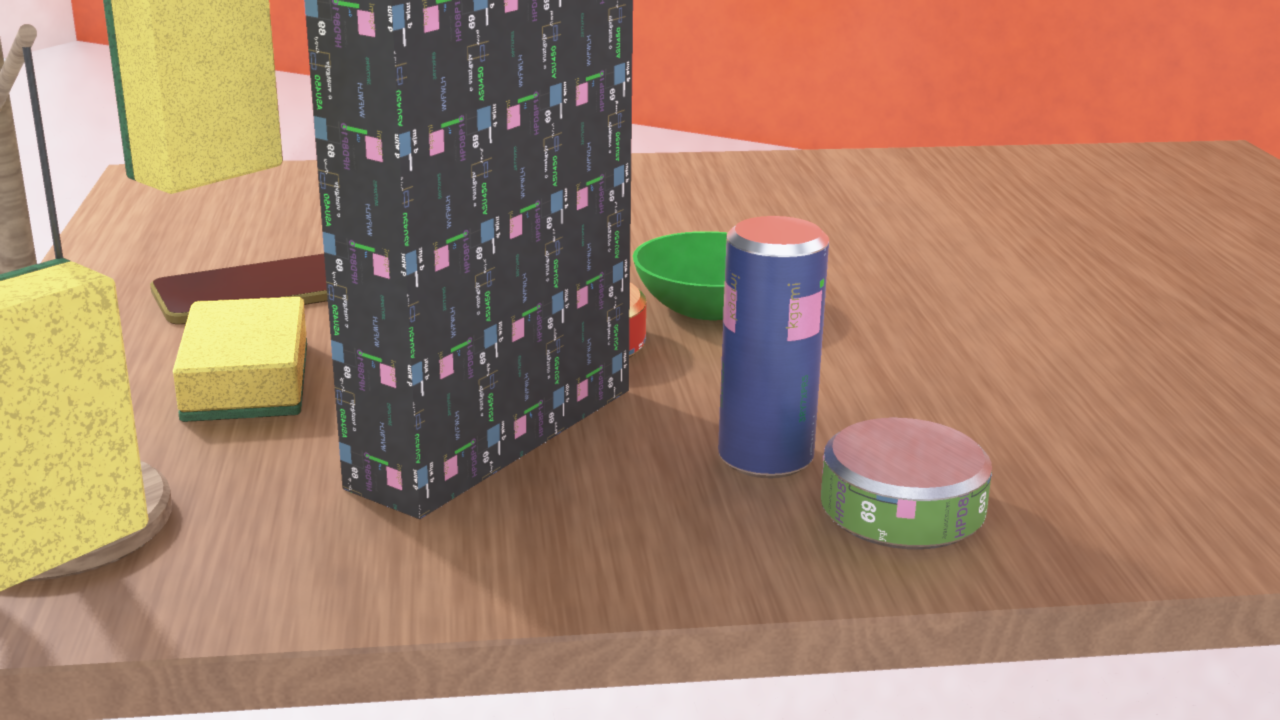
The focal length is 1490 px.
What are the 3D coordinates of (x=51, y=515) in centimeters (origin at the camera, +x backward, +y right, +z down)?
(-56.1, -22.2, 5.9)

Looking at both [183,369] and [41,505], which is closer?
[41,505]

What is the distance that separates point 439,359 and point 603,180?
5.98 inches

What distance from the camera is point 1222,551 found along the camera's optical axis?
0.742m

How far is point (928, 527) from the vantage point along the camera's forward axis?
730mm

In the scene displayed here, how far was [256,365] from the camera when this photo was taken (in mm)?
851

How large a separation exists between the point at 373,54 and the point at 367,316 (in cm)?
13.2

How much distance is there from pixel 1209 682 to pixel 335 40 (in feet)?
5.021

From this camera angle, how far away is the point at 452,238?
2.381 feet

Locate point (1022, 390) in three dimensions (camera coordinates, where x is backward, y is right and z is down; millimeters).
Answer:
(-911, 234, 19)

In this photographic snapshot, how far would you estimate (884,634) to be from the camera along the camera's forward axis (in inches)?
27.06

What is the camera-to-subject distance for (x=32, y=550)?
1.832 ft

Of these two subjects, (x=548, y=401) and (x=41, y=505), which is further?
(x=548, y=401)

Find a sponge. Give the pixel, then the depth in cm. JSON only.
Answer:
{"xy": [242, 360], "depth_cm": 85.6}

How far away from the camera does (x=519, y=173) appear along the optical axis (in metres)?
0.758

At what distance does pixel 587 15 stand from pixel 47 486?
1.212ft

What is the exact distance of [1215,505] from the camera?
78.5cm

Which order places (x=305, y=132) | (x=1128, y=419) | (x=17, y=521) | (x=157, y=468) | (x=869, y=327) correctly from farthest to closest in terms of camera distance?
1. (x=305, y=132)
2. (x=869, y=327)
3. (x=1128, y=419)
4. (x=157, y=468)
5. (x=17, y=521)
